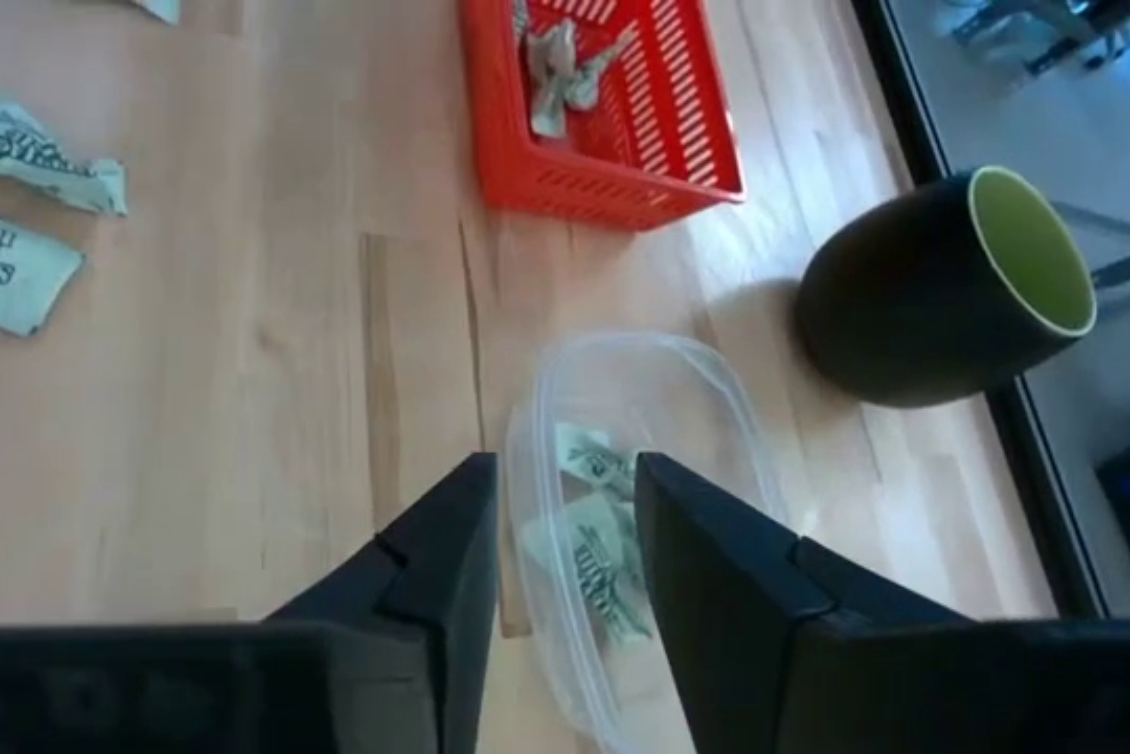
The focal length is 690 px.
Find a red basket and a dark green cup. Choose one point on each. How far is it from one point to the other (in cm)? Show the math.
Red basket: pixel (653, 181), depth ≈ 27.3 cm
Dark green cup: pixel (946, 300), depth ≈ 28.8 cm
Difference in the image plane ≈ 13.6 cm
Depth difference = 28.8 − 27.3 = 1.5 cm
Straight-line distance = √(difference in the image plane² + depth difference²) = √(13.6² + 1.5²) = 13.7 cm
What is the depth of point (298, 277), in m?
0.248
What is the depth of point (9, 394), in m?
0.195
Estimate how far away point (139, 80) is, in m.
0.244
